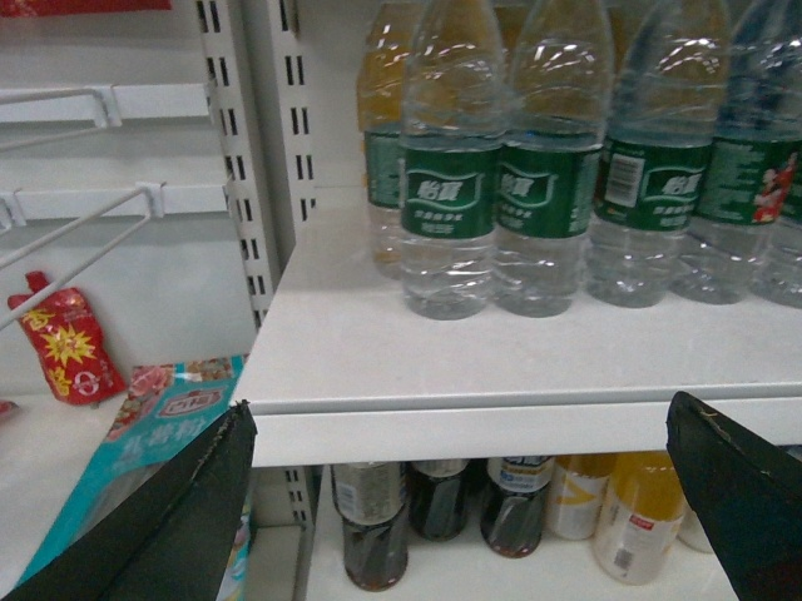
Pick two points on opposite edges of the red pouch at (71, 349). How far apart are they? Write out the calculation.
Real size ≈ 8.4 cm
Endpoints: (41, 364), (101, 336)
Size in pixels = √((101 - 41)² + (364 - 336)²) = 66 px
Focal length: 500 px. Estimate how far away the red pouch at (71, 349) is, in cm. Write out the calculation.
Depth = focal length × real size / size in pixels = 500 × 8.4 / 66 = 63.6 cm
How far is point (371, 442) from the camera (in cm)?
28.2
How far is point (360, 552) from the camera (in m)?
0.46
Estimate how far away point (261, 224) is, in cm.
59.0
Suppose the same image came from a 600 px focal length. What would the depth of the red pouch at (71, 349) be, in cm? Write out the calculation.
Depth = focal length × real size / size in pixels = 600 × 8.4 / 66 = 76.4 cm
